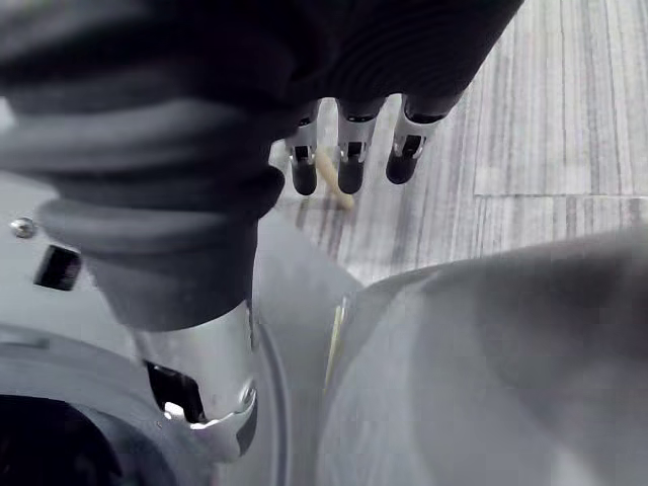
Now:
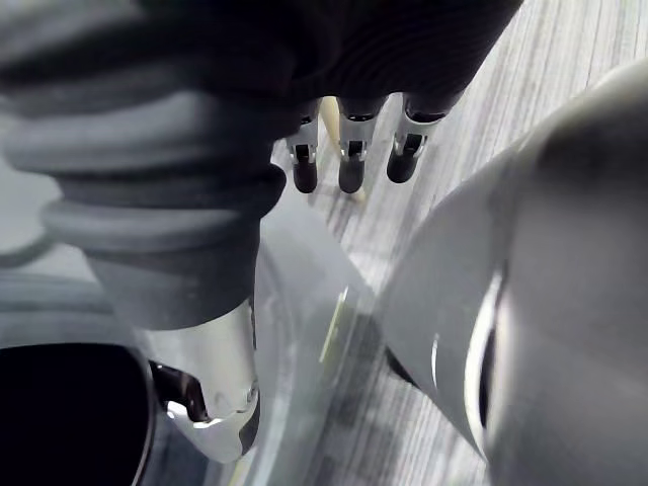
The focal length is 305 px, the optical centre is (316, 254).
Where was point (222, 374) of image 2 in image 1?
on the gripper
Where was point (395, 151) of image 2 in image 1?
on the gripper
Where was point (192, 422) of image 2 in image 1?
on the gripper
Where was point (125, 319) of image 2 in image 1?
on the gripper
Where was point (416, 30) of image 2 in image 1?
on the gripper
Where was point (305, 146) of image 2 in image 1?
on the gripper
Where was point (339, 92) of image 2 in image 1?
on the gripper
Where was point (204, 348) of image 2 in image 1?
on the gripper
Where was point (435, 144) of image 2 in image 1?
hidden
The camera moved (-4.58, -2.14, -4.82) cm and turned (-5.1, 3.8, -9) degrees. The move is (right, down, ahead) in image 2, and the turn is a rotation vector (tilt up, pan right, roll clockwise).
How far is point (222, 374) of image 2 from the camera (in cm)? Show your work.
Same point in image 1: it moves with the camera, so can't triangulate
Estimated depth: about 7.0 cm
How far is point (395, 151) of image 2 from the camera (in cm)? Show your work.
Same point in image 1: it moves with the camera, so can't triangulate
Estimated depth: about 15.6 cm
